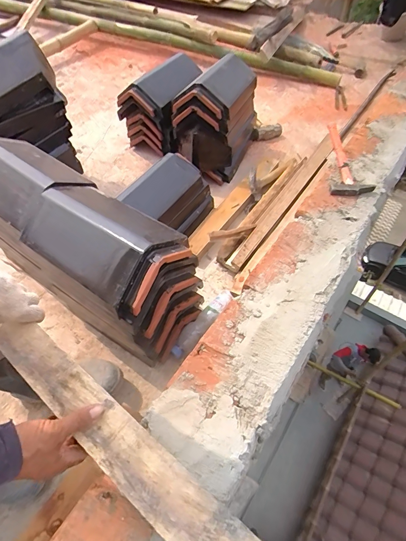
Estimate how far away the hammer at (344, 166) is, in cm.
83.7
